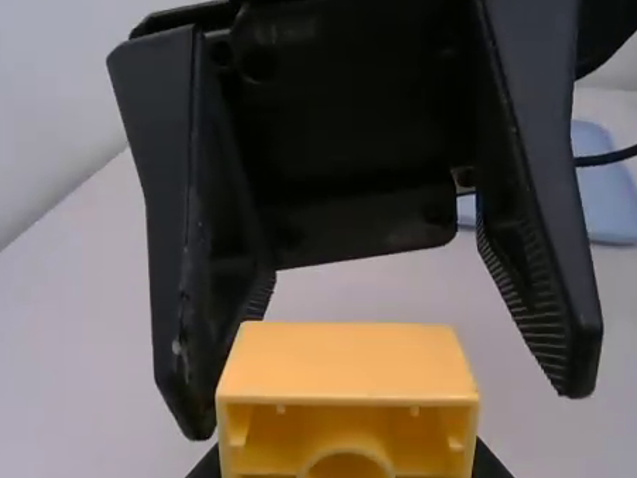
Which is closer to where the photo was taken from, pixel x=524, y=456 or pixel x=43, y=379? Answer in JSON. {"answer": "pixel x=524, y=456"}
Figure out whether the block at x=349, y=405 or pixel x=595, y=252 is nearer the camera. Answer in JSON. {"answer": "block at x=349, y=405"}
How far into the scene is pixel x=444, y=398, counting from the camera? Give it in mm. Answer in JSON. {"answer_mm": 65}
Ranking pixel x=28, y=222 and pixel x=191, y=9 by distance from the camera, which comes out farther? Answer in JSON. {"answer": "pixel x=28, y=222"}
